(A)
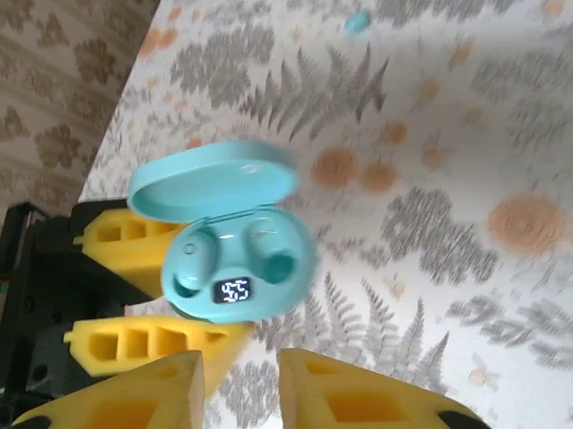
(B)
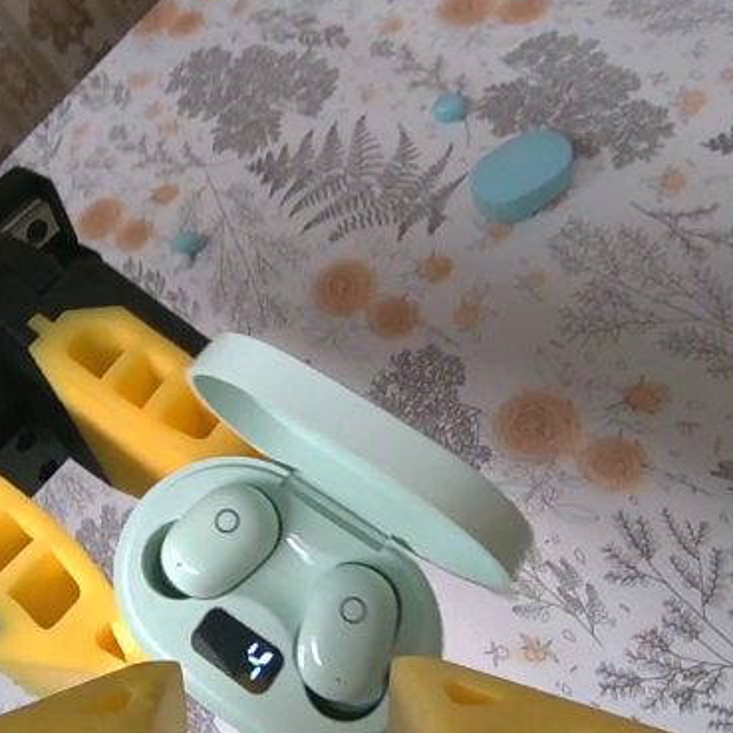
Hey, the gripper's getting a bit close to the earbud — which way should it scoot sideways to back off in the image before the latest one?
Right.
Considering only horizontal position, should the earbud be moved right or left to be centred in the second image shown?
Right.
